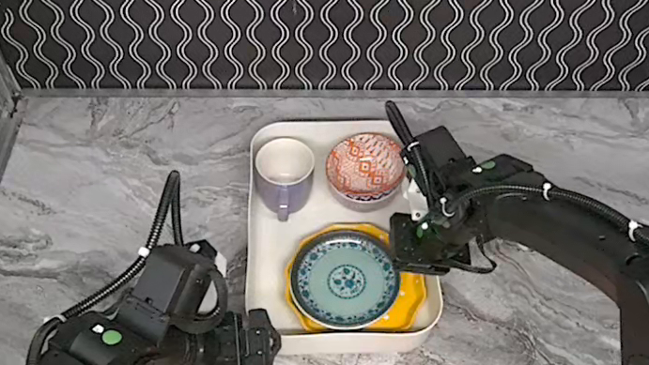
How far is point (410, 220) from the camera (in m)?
0.875
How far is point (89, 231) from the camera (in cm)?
104.2
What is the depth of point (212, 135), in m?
1.167
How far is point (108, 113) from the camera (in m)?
1.199
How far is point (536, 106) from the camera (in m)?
1.219
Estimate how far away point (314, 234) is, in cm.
102.6
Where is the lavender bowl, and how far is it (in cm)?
(357, 189), 105.7 cm
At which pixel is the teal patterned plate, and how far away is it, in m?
(346, 281), 0.970 m
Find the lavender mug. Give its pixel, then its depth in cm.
(285, 165), 107.1 cm
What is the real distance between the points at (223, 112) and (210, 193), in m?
0.174
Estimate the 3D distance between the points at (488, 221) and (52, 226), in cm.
67.0
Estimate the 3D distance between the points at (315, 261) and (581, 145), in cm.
51.3
